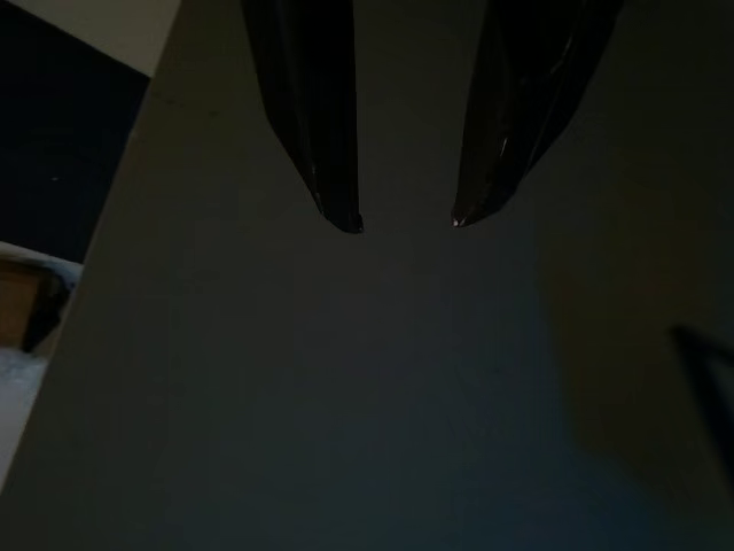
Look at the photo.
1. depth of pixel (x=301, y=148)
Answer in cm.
8
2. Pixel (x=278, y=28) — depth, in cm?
7
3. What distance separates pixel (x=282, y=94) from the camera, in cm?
7
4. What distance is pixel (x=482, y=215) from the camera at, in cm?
10
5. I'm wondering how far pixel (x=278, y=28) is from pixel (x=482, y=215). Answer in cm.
5
